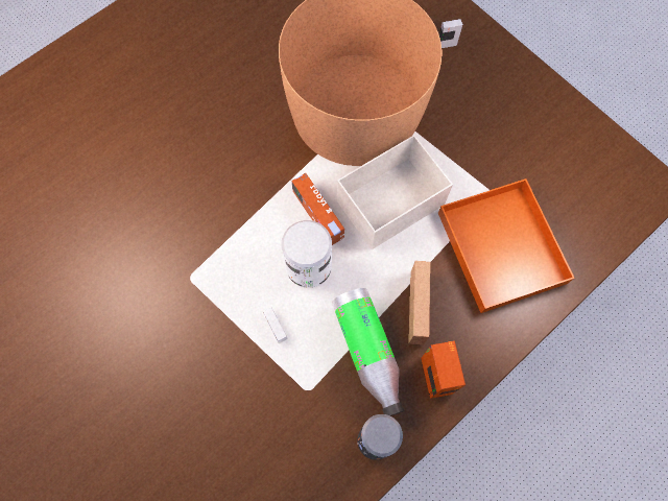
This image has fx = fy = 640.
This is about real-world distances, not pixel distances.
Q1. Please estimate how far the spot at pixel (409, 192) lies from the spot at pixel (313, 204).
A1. 170 mm

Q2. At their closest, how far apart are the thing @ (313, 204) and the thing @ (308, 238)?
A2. 11 mm

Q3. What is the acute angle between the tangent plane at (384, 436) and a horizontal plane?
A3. 0 deg

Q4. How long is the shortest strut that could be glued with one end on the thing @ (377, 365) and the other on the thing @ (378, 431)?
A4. 6 mm

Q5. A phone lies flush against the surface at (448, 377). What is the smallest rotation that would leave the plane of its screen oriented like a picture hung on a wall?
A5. 90 deg

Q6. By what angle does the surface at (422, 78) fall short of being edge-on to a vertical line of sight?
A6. 6 deg

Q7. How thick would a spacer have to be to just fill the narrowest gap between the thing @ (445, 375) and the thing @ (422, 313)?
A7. 19 mm

